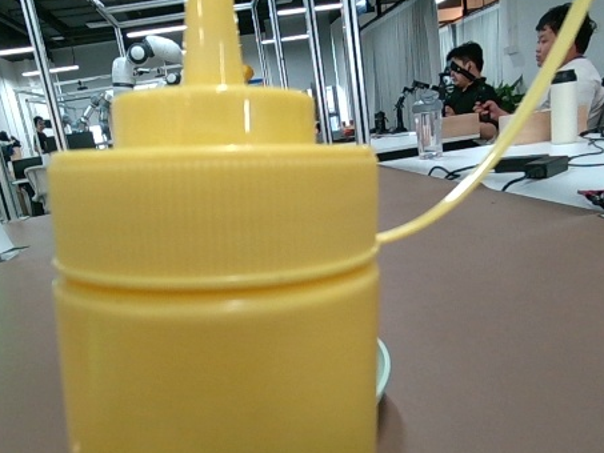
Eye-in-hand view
Q1. Estimate how far from the lens the surface at (226, 205) is. No need to be exact.
A1. Approximately 7 centimetres.

Q2. Distance from camera: which is greater, the surface at (578, 356) or the surface at (202, 129)?
A2. The surface at (578, 356) is further.

Q3. I want to know how far the surface at (219, 344) is from the camera. No need to be exact.
A3. Looks like 7 centimetres.

Q4. How far apart are the surface at (578, 356) and the surface at (202, 129) in real space, point to point? No need to be exact.
A4. Around 33 centimetres, point to point.

Q5. From the camera, how far is the surface at (247, 212)? No need to be exact.
A5. I'd say 7 centimetres.

